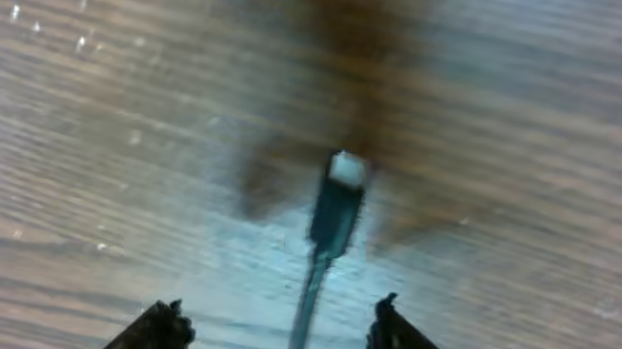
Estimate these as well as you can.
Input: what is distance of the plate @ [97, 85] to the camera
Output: Not in view
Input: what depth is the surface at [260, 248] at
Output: 123 millimeters
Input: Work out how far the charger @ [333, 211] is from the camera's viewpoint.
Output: 110 millimeters
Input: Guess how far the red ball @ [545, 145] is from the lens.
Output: No red ball in view
